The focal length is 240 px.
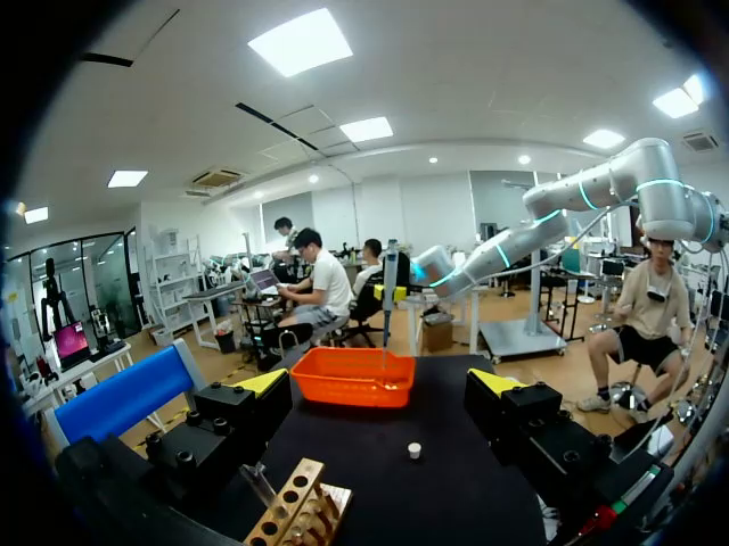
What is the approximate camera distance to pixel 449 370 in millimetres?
635

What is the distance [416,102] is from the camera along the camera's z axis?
2.07 metres

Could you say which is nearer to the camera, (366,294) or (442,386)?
(442,386)

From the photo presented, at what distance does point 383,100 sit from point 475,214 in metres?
3.62

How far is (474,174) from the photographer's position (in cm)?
471.6

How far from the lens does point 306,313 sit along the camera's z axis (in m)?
1.97

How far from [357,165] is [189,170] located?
9.429ft

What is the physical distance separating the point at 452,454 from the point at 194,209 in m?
5.72

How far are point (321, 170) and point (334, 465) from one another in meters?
4.41

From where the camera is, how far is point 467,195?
15.787ft

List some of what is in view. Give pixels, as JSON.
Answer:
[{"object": "test-tube rack", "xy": [299, 505]}]

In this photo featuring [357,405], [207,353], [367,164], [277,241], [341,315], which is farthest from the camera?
[277,241]

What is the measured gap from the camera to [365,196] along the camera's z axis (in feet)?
16.83

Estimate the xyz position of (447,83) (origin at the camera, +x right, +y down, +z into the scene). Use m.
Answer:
(0.687, -1.928, 1.645)

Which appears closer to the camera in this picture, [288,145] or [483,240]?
[288,145]

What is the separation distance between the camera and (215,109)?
1430 mm

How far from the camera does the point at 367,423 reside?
461mm

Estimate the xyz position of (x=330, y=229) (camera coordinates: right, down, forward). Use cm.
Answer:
(-105.0, -130.1, 555.6)
